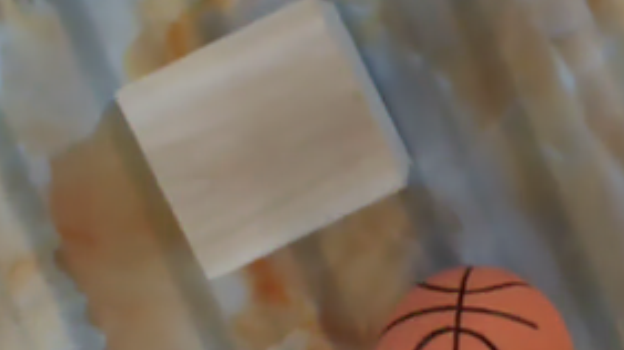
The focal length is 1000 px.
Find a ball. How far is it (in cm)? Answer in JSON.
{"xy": [470, 335], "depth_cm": 27.9}
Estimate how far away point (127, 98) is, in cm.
27.4
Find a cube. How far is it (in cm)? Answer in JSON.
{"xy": [264, 131], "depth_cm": 27.1}
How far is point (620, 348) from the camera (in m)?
0.34
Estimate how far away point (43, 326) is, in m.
0.34
